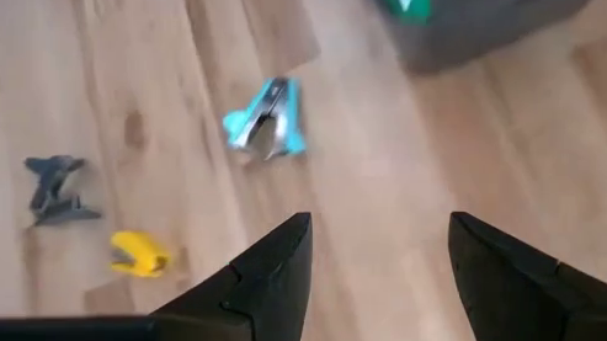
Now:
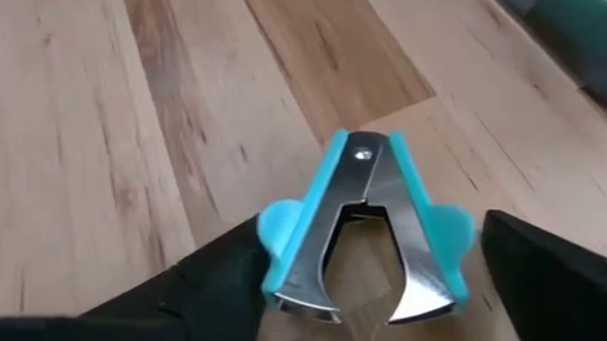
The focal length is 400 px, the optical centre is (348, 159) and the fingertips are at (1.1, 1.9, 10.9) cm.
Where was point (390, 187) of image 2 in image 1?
[282, 107]
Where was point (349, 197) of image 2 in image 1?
[263, 111]
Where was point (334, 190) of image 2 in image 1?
[258, 107]
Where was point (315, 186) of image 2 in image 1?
[252, 105]
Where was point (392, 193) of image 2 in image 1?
[278, 110]
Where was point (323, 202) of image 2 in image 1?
[253, 112]
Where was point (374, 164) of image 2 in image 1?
[277, 96]
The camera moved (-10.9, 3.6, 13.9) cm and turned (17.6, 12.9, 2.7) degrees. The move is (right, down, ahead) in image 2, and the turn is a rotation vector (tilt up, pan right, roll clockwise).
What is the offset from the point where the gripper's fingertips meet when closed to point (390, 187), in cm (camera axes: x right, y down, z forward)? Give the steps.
Match in image 1: (282, 107)
Lens distortion: small
Without the rotation = (282, 107) rotated by (-17.6, -12.9, -2.7) degrees = (183, 238)
Disparity in x = 183 - 390 = -207 px
Pixels from centre = 183 - 348 = -165 px
Depth = (focal length * move right - pixels from centre * move ahead) / disparity = (400 * (-10.9) - (-165) * 13.9) / (-207) = (-4360 - (-2293.5)) / (-207) = -2066.5 / (-207) = 10.0 cm
Right of the camera = (x - centre x) * depth / focal length = (390 - 348) * 10.0 / 400 = 1.1 cm
Down from the camera = (y - centre y) * depth / focal length = (187 - 159) * 10.0 / 400 = 0.7 cm
From the fingertips = (right, down, depth) - fingertips = (1.1, 0.7, 10.0) - (1.1, 1.9, 10.9) = (0.0, -1.2, -0.9) cm
Between the fingers? maybe
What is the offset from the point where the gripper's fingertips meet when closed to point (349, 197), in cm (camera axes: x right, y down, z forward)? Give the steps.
Match in image 1: (263, 111)
Lens distortion: small
Without the rotation = (263, 111) rotated by (-17.6, -12.9, -2.7) degrees = (161, 243)
Disparity in x = 161 - 349 = -188 px
Pixels from centre = 161 - 348 = -187 px
Depth = (focal length * move right - pixels from centre * move ahead) / disparity = (400 * (-10.9) - (-187) * 13.9) / (-188) = (-4360 - (-2599.3)) / (-188) = -1760.7 / (-188) = 9.4 cm
Right of the camera = (x - centre x) * depth / focal length = (349 - 348) * 9.4 / 400 = 0.0 cm
Down from the camera = (y - centre y) * depth / focal length = (197 - 159) * 9.4 / 400 = 0.9 cm
From the fingertips = (right, down, depth) - fingertips = (0.0, 0.9, 9.4) - (1.1, 1.9, 10.9) = (-1.1, -1.0, -1.5) cm
Between the fingers? maybe
